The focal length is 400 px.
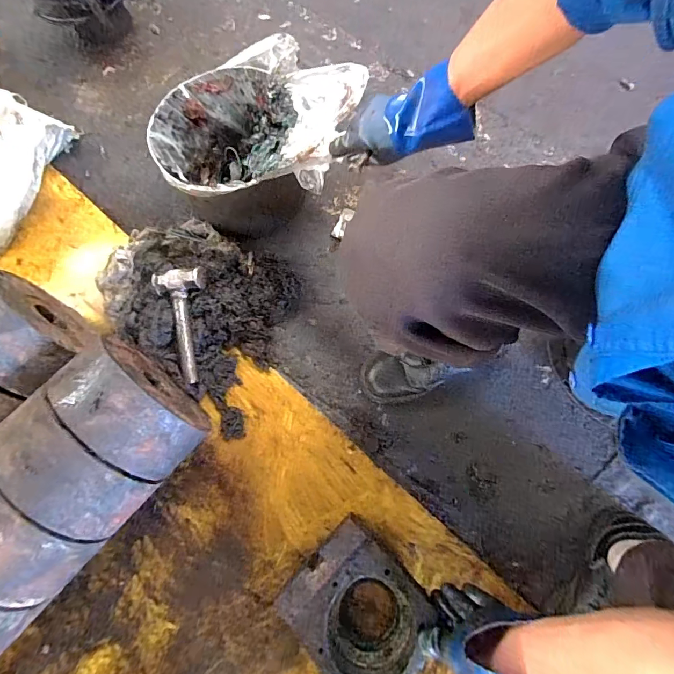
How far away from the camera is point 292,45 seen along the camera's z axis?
2.243 ft

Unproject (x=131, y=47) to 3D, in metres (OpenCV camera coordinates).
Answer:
(-0.535, -0.759, 0.974)

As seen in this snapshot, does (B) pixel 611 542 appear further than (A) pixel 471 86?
Yes

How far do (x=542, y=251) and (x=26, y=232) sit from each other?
3.210 ft

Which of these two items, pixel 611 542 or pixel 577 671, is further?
pixel 611 542

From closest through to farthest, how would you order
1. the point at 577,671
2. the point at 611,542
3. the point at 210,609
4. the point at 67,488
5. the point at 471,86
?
the point at 577,671, the point at 471,86, the point at 67,488, the point at 611,542, the point at 210,609

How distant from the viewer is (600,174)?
1.095ft

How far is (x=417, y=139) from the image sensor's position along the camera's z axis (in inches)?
19.60

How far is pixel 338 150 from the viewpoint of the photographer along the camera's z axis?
559 mm

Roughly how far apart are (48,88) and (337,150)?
0.908m

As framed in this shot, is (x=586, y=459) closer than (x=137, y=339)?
Yes

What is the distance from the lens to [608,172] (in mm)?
338

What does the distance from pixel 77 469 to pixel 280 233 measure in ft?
1.648

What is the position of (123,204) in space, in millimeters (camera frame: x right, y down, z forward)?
(-455, -289, 841)

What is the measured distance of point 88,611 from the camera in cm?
64.2

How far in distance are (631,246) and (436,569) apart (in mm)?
537

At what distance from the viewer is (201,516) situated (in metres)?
0.677

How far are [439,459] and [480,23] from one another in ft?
1.997

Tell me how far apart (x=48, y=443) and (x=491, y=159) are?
91.7 centimetres

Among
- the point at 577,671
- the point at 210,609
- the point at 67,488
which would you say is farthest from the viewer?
the point at 210,609

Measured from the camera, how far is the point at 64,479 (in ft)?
1.662

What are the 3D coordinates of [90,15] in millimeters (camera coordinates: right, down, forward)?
(-593, -776, 891)

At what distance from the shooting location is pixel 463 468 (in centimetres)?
67.9
